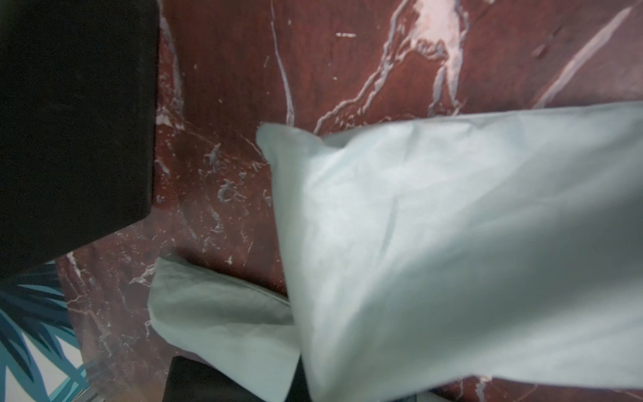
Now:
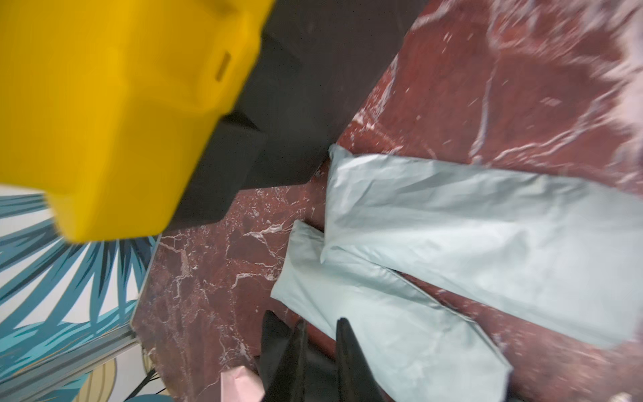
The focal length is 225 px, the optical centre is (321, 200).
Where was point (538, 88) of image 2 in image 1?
[327, 18]
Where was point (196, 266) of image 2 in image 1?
[109, 323]
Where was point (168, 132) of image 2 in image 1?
out of view
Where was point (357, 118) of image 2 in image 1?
[162, 120]
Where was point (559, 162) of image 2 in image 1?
[377, 119]
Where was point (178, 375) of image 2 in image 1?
out of view
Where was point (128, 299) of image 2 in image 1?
[77, 366]
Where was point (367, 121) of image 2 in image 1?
[174, 122]
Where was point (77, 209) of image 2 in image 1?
out of view
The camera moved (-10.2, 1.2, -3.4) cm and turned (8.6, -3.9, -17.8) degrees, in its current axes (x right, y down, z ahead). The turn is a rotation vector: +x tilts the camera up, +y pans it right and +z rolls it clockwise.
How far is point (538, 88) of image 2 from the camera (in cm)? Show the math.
In image 1: (327, 18)
Lens distortion: small, but non-square pixels can throw off triangulation
Depth by eye ≈ 13.4 cm
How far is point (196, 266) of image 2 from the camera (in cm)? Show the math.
In image 1: (109, 323)
Lens distortion: small, but non-square pixels can throw off triangulation
Depth by eye ≈ 29.9 cm
